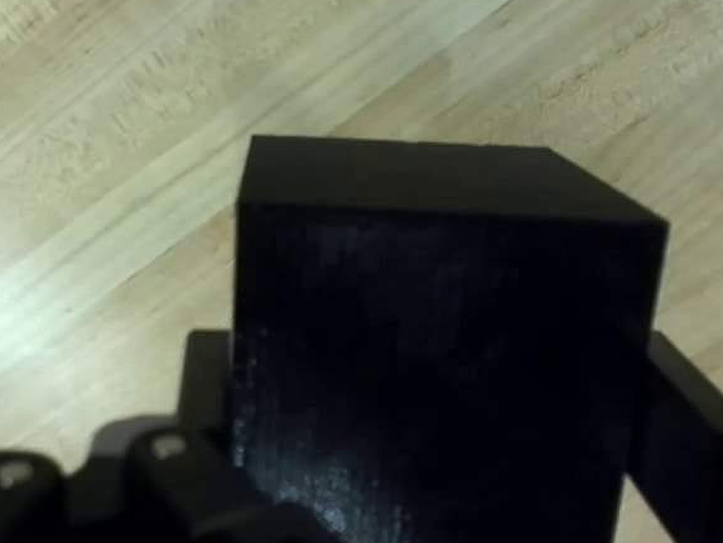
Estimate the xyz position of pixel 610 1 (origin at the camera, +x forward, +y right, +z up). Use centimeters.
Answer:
(28.2, 7.2, 7.9)

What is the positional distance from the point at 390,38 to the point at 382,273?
0.513 feet

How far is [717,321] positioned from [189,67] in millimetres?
189

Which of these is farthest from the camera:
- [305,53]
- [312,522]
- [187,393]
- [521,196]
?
[305,53]

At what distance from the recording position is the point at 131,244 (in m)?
0.301

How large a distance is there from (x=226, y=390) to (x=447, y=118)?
17.4cm

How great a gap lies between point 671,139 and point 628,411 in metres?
0.165

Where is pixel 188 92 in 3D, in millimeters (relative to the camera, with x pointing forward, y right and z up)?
(285, -54, 56)

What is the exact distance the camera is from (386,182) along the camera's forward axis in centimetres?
16.1

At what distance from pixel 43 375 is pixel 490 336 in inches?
8.47

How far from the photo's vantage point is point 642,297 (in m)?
0.147

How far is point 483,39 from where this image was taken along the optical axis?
0.284 meters

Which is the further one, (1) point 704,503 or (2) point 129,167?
(2) point 129,167

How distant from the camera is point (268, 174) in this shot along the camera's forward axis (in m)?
0.159

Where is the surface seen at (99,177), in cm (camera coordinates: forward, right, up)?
(29.2, -8.5, 3.1)

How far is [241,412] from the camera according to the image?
0.487 ft

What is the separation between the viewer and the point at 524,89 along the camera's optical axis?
289 mm

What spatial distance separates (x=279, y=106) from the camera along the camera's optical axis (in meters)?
0.288

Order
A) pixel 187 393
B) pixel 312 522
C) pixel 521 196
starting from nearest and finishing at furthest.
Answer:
pixel 312 522 → pixel 187 393 → pixel 521 196

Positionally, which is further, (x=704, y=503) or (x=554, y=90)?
(x=554, y=90)

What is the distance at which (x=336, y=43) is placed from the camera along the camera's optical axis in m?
0.282
